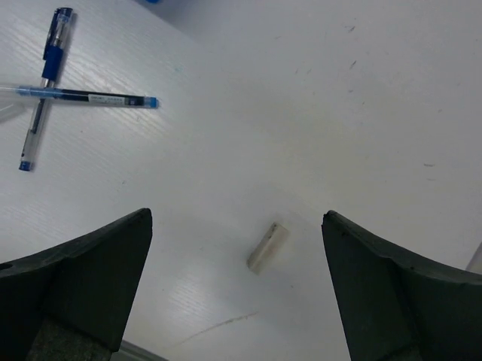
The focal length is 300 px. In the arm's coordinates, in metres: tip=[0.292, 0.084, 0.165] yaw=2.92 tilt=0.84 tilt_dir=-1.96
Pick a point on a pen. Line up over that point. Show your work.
Pen: at (59, 29)
Spot straight below the gripper: (215, 190)
Error right in the picture: about -0.139 m
Error up in the picture: about 0.144 m
Picture right, in the arm's axes = (cos(yaw), sin(yaw)) = (cos(2.92), sin(2.92)) = (-0.976, 0.220)
Picture up, in the arm's axes = (-sin(yaw), cos(yaw)) = (-0.220, -0.976)
Move = error right * picture right + error up * picture up = -0.139 * (-0.976, 0.220) + 0.144 * (-0.220, -0.976) = (0.104, -0.171) m
New position = tip + move = (0.292, 0.084) + (0.104, -0.171) = (0.396, -0.087) m
Length of the move = sqrt(0.104^2 + (-0.171)^2) = 0.200 m
Lined up before moving (within 0.02 m)? 0.200 >= 0.02, so no
